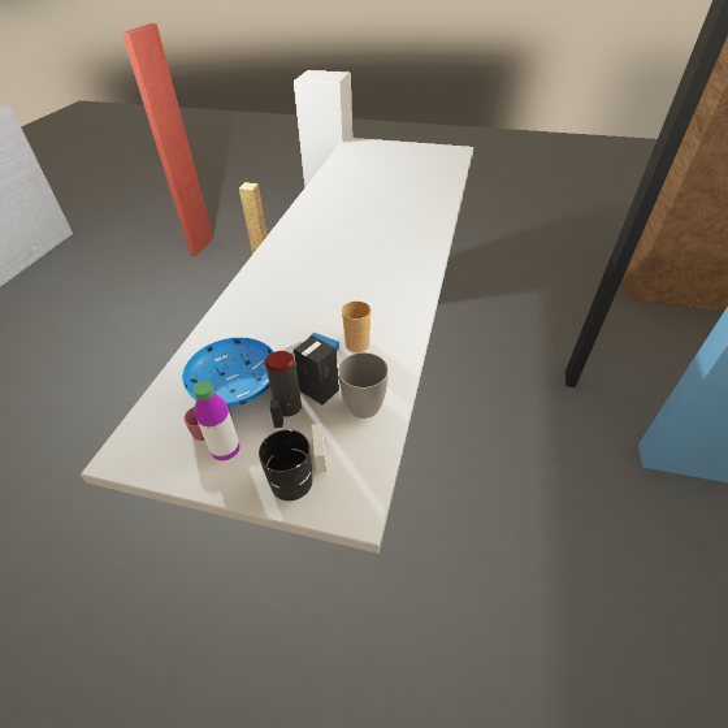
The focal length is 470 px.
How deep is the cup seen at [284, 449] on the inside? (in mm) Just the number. 93
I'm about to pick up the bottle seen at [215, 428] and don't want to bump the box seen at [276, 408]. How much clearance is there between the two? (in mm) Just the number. 70
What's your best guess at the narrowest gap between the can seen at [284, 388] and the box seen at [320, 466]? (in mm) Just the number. 74
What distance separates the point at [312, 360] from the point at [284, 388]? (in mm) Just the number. 72
